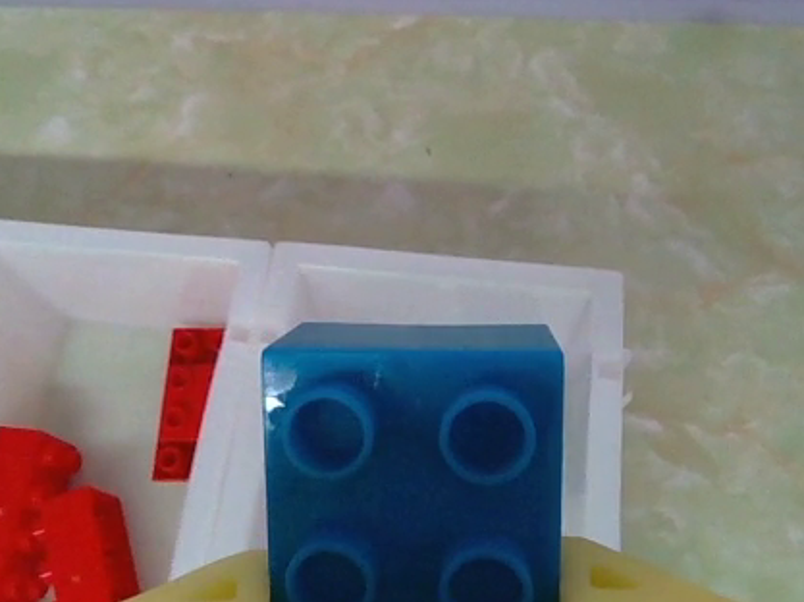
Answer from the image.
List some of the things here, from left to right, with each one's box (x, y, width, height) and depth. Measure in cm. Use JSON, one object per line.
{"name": "red toy brick", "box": [152, 328, 72, 152], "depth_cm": 31.0}
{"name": "white foam box", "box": [202, 243, 423, 318], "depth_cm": 25.7}

